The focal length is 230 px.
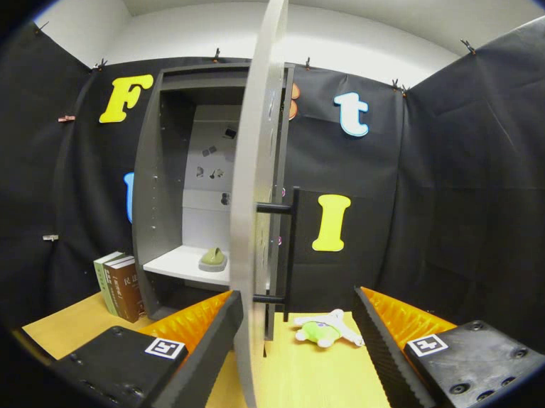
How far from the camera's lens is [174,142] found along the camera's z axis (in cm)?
71.6

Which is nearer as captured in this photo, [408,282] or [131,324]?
[131,324]

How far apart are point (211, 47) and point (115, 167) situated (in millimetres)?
852

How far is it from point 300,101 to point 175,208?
2.348ft

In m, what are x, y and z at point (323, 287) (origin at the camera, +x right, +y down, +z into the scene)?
(0.217, 0.426, 0.956)

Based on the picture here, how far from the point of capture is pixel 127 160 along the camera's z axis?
3.087 ft

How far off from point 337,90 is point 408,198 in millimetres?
667

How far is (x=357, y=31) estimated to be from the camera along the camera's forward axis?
0.93m

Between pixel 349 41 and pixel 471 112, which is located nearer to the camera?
pixel 471 112

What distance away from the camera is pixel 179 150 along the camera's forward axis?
76.4 cm

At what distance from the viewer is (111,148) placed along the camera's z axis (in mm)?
931

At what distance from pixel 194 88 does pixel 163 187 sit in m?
0.36

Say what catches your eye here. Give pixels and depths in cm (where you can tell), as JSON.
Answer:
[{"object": "cabinet", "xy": [158, 185], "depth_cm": 65.3}, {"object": "open door", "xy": [258, 199]}, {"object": "dark bar handle", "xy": [290, 250]}, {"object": "toy", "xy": [325, 331], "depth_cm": 65.5}, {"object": "white shelf", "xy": [180, 264], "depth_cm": 62.8}, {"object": "wooden counter", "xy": [300, 384]}]

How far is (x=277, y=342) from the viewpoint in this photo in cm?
66.4

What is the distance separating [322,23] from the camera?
3.031 ft

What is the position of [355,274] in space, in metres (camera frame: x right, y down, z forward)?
(0.367, 0.375, 0.963)

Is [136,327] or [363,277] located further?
[363,277]

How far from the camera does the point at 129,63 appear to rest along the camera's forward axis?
0.89 meters
